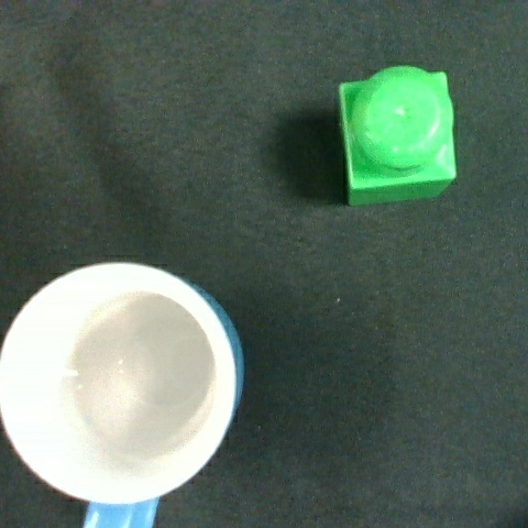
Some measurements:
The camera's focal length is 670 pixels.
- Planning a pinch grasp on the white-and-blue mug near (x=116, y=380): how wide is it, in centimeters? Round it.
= 6
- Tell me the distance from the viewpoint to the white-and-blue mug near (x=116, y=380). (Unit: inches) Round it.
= 8
